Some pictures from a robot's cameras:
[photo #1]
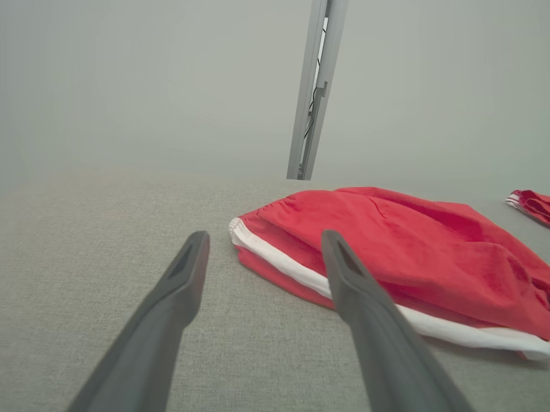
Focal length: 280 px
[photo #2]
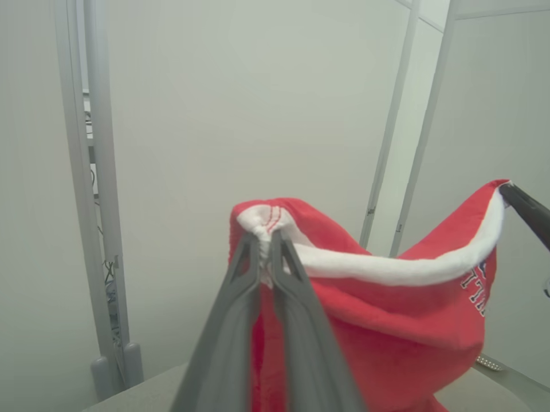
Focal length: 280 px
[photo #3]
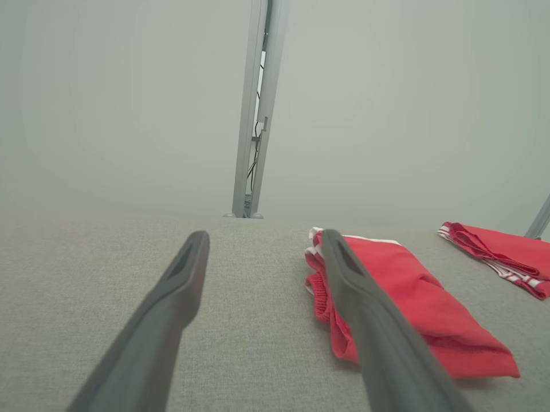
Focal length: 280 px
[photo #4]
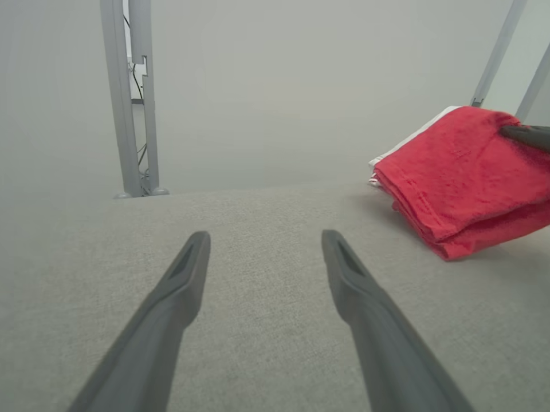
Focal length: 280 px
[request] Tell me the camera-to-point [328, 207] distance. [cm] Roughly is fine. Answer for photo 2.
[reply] 102
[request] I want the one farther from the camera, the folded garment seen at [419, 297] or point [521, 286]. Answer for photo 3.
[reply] point [521, 286]
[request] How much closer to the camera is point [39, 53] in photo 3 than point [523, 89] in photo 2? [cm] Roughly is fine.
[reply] 29
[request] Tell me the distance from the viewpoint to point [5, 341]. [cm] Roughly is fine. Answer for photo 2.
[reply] 52
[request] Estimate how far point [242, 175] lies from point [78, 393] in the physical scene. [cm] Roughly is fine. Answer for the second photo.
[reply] 66
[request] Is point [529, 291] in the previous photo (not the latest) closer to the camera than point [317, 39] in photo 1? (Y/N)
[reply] Y
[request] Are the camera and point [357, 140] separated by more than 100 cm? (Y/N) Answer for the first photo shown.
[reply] N
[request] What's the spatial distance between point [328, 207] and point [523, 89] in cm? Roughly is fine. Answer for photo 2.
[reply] 67
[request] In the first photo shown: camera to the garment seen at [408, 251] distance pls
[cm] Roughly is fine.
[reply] 25
